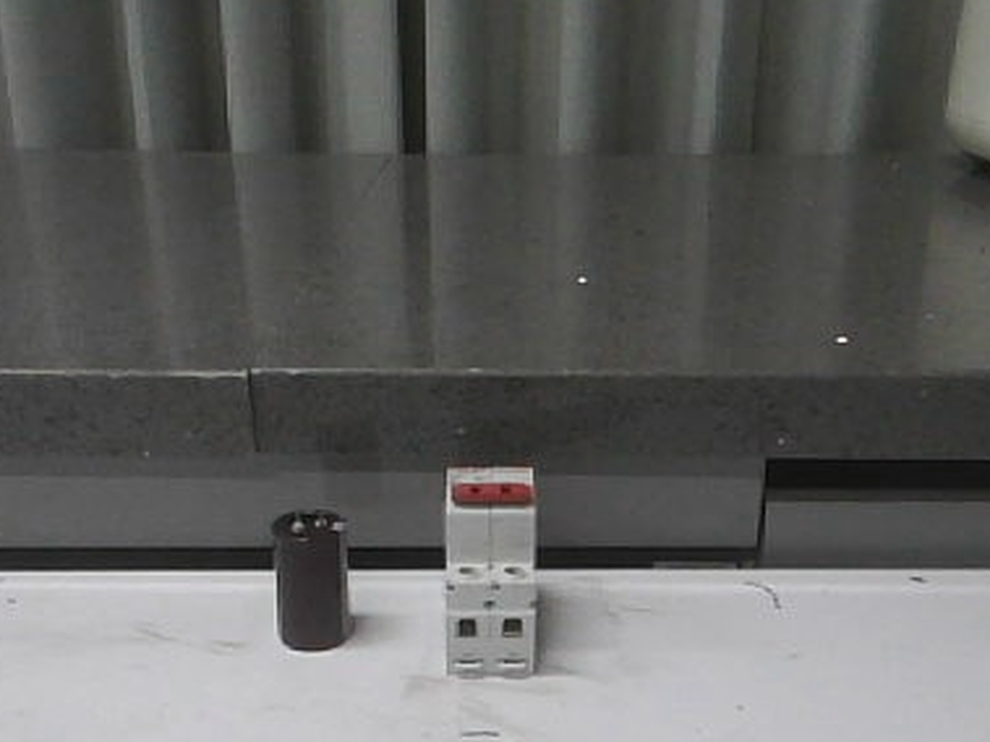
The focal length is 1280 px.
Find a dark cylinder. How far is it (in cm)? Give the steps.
Location: (309, 542)
Edge pixels: (308, 512), (313, 648)
Size in the image = √((313 - 308)² + (648 - 512)²) = 136 px
Actual size ≈ 5.6 cm
Depth = focal length · actual size / size in the image = 1280 · 5.6 / 136 = 52.7 cm
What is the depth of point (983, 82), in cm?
87.9
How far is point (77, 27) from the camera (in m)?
1.019
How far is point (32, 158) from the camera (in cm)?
103.6
